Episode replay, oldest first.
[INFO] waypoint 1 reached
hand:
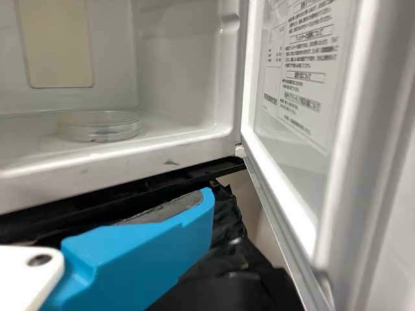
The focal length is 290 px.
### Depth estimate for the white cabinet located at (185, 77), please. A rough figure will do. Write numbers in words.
Seventeen inches

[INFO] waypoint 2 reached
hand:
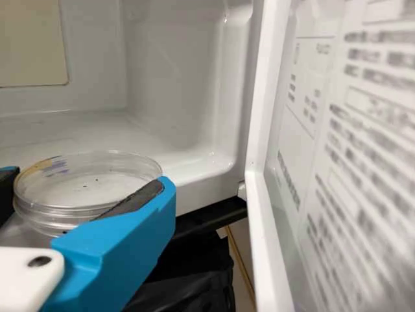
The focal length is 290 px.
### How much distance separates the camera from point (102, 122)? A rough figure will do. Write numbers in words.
Fifteen inches

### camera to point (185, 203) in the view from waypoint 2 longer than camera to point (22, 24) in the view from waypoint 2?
No

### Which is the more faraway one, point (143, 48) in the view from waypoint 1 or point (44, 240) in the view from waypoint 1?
Point (143, 48) in the view from waypoint 1

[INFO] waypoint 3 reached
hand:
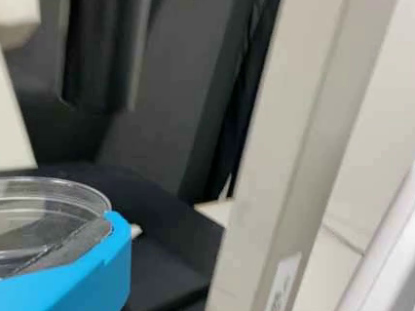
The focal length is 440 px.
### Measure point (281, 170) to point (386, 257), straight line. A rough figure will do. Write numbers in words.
Three inches

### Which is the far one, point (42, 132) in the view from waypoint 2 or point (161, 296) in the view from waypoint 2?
Point (42, 132) in the view from waypoint 2

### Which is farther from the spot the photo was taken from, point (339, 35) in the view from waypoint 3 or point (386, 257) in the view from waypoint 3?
Point (386, 257) in the view from waypoint 3

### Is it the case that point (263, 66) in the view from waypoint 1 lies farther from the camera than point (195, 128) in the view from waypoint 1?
No

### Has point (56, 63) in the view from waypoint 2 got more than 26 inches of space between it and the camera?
No

